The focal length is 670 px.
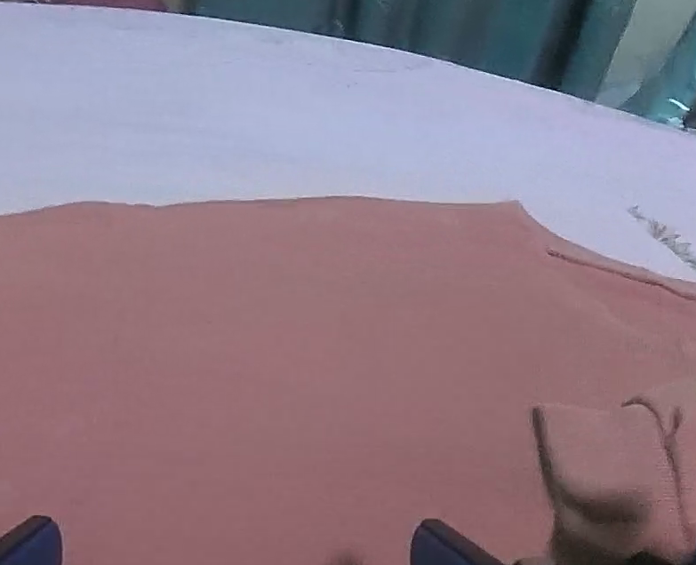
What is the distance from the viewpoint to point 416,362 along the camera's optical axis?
0.242 m

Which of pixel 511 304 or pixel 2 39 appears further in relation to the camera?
pixel 2 39

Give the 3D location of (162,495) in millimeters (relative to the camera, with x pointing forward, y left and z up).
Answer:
(179, 53, -61)

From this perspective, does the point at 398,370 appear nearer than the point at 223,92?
Yes

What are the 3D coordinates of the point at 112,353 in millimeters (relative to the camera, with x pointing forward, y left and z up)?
(215, 80, -23)

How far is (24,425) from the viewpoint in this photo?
0.608 ft

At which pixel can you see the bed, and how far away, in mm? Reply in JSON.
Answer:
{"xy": [164, 124], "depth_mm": 349}

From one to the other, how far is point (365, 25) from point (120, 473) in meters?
1.195

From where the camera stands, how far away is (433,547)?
127 millimetres

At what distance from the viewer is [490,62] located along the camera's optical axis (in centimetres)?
125.6

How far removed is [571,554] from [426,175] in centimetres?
22.2

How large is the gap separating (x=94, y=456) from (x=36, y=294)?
0.258 feet

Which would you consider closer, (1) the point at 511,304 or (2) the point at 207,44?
(1) the point at 511,304

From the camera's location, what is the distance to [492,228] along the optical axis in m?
0.324

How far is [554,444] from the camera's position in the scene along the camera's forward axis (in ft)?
0.727

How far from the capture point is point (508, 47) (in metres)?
1.224

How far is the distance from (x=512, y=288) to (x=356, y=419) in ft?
0.368

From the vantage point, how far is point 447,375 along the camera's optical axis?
24.1 centimetres
